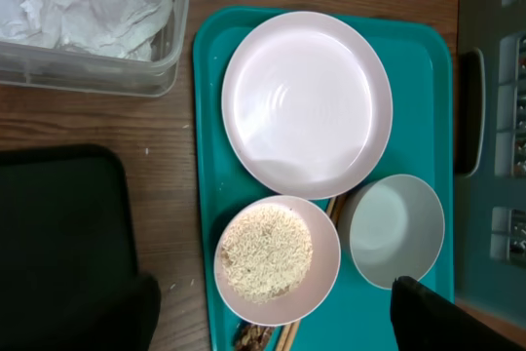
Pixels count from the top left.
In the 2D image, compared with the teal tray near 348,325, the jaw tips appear higher.
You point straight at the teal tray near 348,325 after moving 8 centimeters right and 24 centimeters down.
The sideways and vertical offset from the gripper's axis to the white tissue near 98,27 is 14 centimeters left and 7 centimeters up.
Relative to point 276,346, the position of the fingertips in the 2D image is higher.
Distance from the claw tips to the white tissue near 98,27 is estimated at 25 centimeters.
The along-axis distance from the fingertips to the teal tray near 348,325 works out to 18 centimeters.
